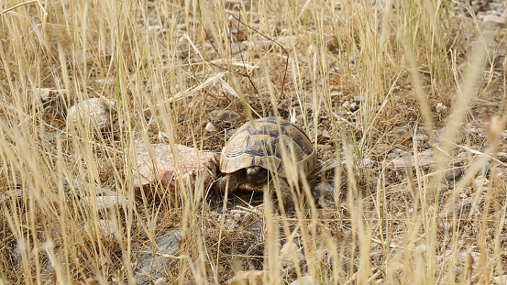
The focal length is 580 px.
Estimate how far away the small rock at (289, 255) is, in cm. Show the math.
Opposite edges: (288, 242), (288, 270)
Physical span: about 10.1 cm
Span in pixels = 270 - 242 = 28 px
Distance = focal length * physical span / span in pixels = 580 * 10.1 / 28 = 209.2 cm
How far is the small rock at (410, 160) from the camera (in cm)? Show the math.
Opposite edges: (392, 164), (434, 157)
Physical span: about 19.2 cm
Span in pixels = sqrt((434 - 392)^2 + (164 - 157)^2) = 43 px
Distance = focal length * physical span / span in pixels = 580 * 19.2 / 43 = 259.0 cm
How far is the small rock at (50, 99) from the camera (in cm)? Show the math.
Opposite edges: (29, 98), (66, 98)
Physical span: about 20.4 cm
Span in pixels = 66 - 29 = 37 px
Distance = focal length * physical span / span in pixels = 580 * 20.4 / 37 = 319.8 cm
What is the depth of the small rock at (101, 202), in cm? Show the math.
Opposite edges: (81, 203), (127, 200)
Physical span: about 18.5 cm
Span in pixels = sqrt((127 - 81)^2 + (203 - 200)^2) = 46 px
Distance = focal length * physical span / span in pixels = 580 * 18.5 / 46 = 233.3 cm
